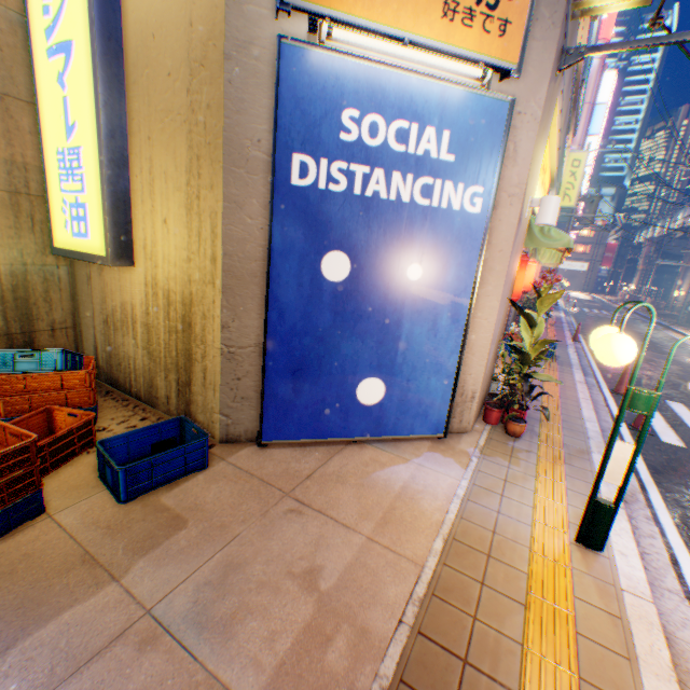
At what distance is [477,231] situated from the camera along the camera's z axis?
14.2 feet

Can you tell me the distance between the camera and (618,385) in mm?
8859

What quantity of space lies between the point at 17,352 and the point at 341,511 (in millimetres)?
3914

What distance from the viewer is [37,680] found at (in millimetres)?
1991

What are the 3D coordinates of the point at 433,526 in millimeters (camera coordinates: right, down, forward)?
(895, 1829, 3473)

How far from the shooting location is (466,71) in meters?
3.76

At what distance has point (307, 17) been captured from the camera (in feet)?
11.4

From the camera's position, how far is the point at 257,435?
4594 millimetres

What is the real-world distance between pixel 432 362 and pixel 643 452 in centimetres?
442

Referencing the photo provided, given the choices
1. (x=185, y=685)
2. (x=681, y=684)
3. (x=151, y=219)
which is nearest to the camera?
(x=185, y=685)

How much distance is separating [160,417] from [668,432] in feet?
30.5

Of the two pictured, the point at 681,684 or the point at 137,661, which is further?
the point at 681,684

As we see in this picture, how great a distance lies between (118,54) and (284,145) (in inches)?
99.0

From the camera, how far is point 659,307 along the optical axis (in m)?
34.2

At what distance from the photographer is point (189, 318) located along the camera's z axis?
14.3ft

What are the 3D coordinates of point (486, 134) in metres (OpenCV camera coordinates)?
(1.65, -2.45, 4.02)

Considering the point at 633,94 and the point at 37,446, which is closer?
the point at 37,446

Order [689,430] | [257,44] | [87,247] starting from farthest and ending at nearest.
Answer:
[689,430] → [87,247] → [257,44]

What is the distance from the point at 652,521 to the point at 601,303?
4673cm

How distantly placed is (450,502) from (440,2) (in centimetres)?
528

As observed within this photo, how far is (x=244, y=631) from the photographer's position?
236 centimetres

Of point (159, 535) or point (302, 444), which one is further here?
point (302, 444)

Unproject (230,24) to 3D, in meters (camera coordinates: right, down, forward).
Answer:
(-1.11, -3.09, 3.32)
